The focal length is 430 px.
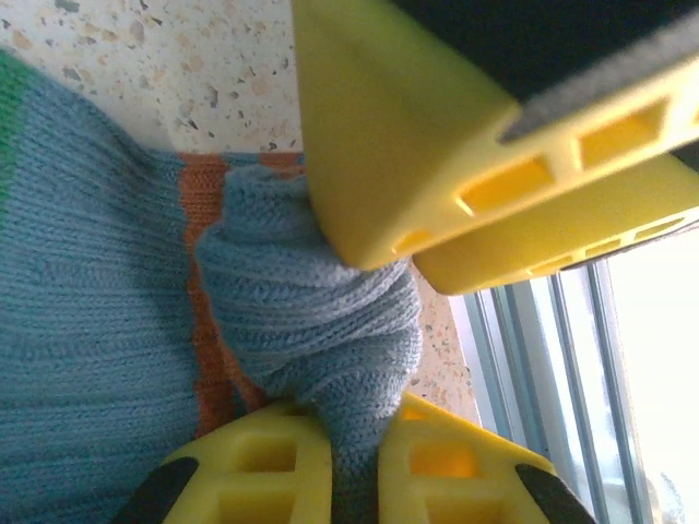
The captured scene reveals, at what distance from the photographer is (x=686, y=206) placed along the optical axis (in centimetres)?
8.4

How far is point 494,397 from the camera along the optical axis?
0.188 m

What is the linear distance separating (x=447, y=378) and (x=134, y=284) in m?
0.103

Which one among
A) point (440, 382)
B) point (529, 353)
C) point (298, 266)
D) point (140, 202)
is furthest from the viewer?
point (529, 353)

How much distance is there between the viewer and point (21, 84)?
0.077 meters

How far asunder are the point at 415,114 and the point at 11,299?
3.13 inches

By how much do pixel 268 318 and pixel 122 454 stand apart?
1.76 inches

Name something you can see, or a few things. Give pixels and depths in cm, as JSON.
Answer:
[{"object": "grey-blue sock", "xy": [98, 328], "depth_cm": 8.3}, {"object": "metal rail", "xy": [525, 350], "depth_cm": 18.5}]

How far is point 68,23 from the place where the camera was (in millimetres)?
85

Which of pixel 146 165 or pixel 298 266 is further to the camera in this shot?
pixel 146 165

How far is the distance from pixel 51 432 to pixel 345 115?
0.260 ft

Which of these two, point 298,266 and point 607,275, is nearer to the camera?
point 298,266

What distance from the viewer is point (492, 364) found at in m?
0.186

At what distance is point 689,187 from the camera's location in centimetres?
8.4

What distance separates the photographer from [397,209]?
4.9cm

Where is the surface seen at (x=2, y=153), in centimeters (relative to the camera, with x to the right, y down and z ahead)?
(-6.2, -1.9, 7.6)

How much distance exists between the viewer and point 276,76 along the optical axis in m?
0.109

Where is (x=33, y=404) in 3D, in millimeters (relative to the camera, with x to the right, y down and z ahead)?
(-58, 26, 78)
